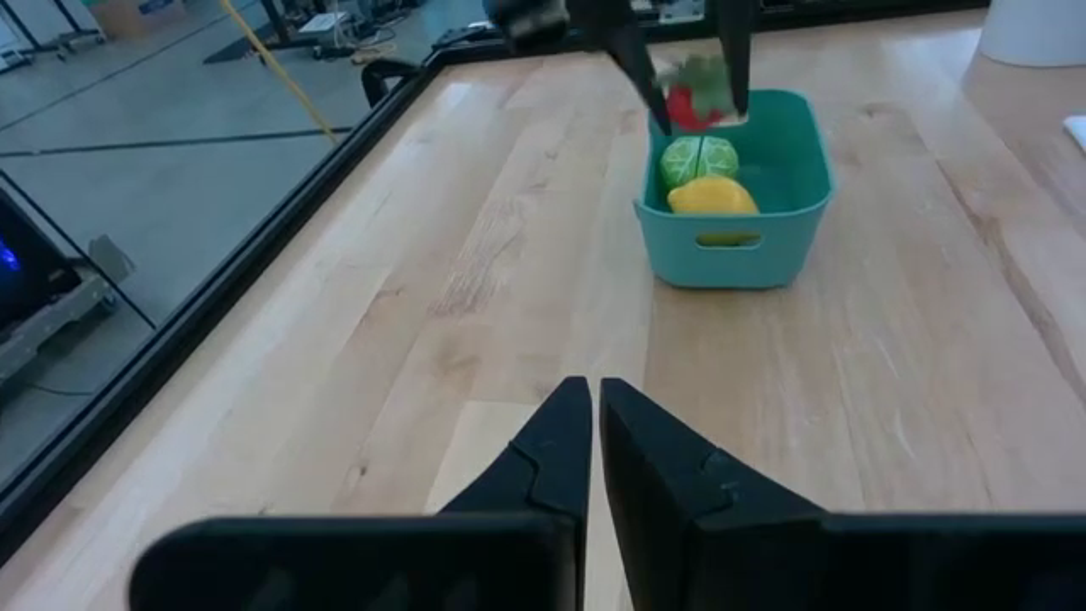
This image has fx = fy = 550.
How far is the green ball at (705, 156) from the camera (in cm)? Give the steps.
Actual size ≈ 5.0 cm
Opposite edges: (661, 165), (734, 152)
Size in the image = √((734 - 661)² + (165 - 152)²) = 74 px
Distance = focal length × actual size / size in the image = 550 × 5.0 / 74 = 37.2 cm
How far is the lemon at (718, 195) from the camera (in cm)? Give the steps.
Actual size ≈ 4.9 cm
Opposite edges: (669, 195), (749, 195)
Size in the image = 749 - 669 = 80 px
Distance = focal length × actual size / size in the image = 550 × 4.9 / 80 = 33.7 cm
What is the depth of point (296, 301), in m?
0.395
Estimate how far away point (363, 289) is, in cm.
39.1
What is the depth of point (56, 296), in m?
1.896
